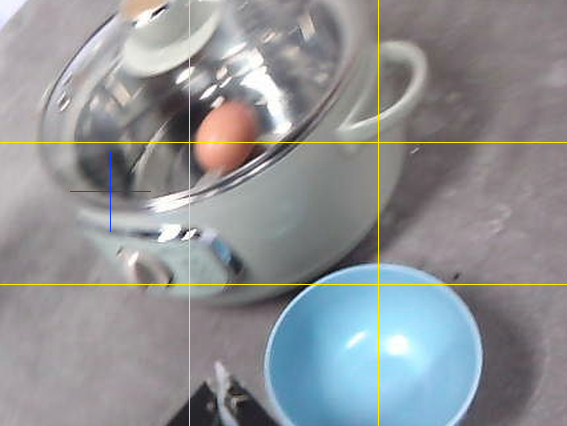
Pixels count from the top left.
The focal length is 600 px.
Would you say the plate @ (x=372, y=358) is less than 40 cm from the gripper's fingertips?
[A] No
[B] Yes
[B] Yes
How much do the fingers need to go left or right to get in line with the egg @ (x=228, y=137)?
Right 0.5 cm.
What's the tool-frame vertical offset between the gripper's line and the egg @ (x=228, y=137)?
Up 1.0 cm.
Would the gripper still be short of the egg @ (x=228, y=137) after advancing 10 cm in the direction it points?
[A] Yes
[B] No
[A] Yes
